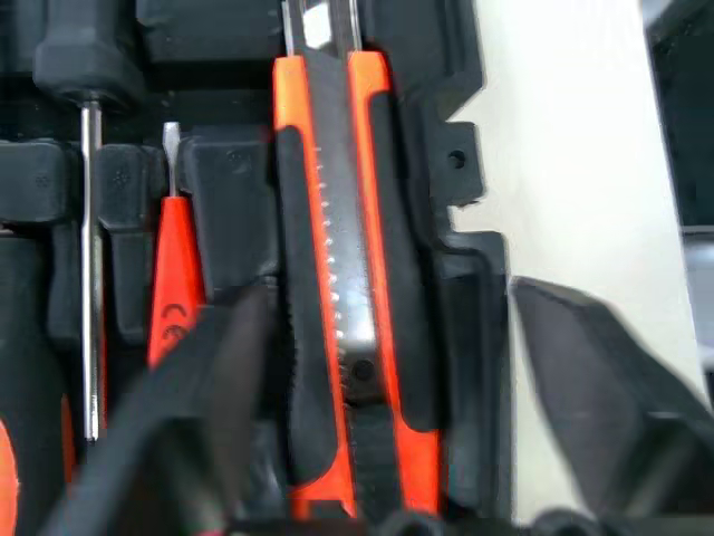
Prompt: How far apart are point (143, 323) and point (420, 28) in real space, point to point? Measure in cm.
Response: Approx. 9.8 centimetres

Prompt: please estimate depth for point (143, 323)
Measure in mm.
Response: Approx. 102 millimetres

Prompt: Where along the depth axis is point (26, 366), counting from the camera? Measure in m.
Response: Approx. 0.094 metres

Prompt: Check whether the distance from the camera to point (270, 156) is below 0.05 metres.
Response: No

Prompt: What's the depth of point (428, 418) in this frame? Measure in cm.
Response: Approx. 10.7 centimetres

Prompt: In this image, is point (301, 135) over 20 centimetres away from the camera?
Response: No

